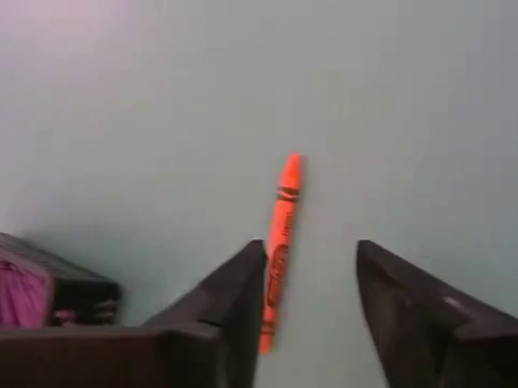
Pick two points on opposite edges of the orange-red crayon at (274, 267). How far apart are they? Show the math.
True span ≈ 8.7 cm
Edges: (260, 351), (294, 153)
Span in the image = √((294 − 260)² + (351 − 153)²) = 201 px
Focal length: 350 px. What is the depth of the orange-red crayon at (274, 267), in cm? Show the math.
Depth = focal length × true span ÷ span in the image = 350 × 8.7 ÷ 201 = 15.1 cm
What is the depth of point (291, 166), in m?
0.154
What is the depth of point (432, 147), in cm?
13.0
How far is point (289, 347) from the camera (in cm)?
14.3
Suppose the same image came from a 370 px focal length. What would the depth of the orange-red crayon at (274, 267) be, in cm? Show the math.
Depth = focal length × true span ÷ span in the image = 370 × 8.7 ÷ 201 = 16.0 cm
